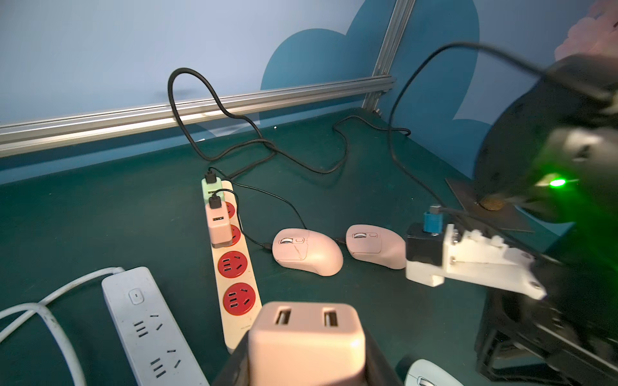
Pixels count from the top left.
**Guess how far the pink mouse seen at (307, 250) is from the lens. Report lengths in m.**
0.294 m.

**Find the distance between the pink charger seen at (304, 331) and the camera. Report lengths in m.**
0.073 m.

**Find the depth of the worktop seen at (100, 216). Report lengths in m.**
0.313 m.

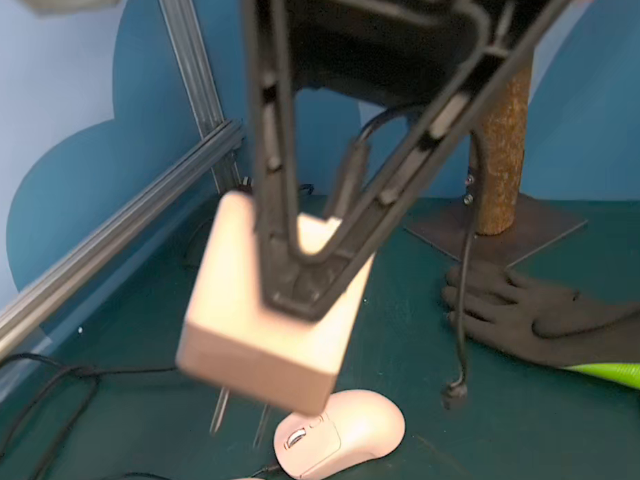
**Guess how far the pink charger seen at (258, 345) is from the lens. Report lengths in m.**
0.108 m.

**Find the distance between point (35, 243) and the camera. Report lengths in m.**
0.509 m.

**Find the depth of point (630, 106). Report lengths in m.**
0.555 m.

